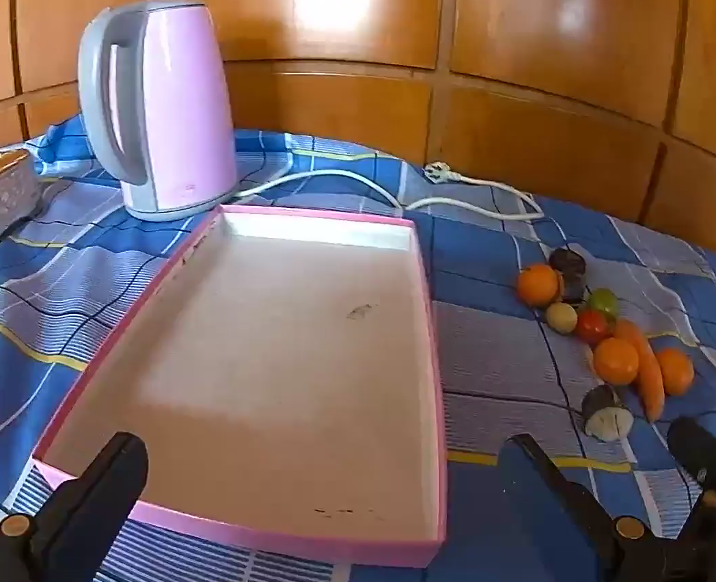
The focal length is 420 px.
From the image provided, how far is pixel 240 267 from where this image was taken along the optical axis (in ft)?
1.122

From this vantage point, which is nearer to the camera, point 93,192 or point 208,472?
point 208,472

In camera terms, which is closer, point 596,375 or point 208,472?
point 208,472

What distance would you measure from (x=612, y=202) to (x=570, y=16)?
298 millimetres

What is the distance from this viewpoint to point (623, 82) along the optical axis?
18.86 inches

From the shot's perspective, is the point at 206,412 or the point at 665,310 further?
the point at 665,310

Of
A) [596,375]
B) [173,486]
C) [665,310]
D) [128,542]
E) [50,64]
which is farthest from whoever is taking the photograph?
[50,64]

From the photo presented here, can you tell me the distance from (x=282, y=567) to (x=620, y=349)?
0.263m

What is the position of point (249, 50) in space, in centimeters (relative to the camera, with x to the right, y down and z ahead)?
(-14.7, -34.8, 51.9)

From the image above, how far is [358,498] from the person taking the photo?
181mm

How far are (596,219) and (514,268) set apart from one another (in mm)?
254

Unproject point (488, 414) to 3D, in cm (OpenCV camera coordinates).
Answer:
(8.0, 7.3, 23.7)

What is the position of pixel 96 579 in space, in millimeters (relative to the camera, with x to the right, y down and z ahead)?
(-113, 127, 125)

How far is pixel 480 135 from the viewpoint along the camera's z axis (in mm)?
562

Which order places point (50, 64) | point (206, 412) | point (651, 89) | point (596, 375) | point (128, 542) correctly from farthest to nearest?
point (50, 64)
point (651, 89)
point (596, 375)
point (206, 412)
point (128, 542)

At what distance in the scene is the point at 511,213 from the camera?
500 millimetres

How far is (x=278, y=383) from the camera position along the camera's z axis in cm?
23.8

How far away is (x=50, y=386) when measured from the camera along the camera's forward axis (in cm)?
20.7

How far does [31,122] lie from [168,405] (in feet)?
2.444

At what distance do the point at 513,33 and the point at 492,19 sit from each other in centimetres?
3.4

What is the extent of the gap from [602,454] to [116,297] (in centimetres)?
36.5

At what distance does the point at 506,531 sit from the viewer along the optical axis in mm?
172

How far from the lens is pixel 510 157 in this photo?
57.4cm
